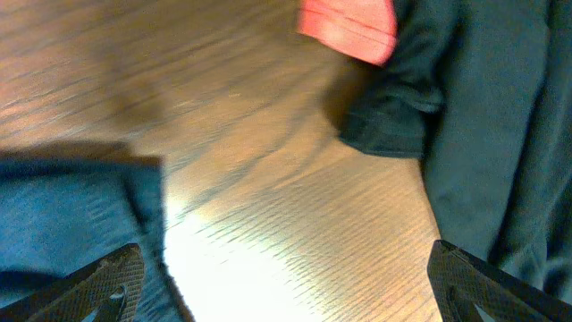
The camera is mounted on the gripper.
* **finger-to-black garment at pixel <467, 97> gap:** 6 inches
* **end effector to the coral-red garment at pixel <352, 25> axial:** 4 inches
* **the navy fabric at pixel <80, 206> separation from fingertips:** 4 inches
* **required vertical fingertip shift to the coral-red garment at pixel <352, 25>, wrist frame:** 3 inches up
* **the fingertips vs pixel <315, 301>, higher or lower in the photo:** Higher
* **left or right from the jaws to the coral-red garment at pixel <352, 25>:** Right
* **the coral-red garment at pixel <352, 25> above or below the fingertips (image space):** Above
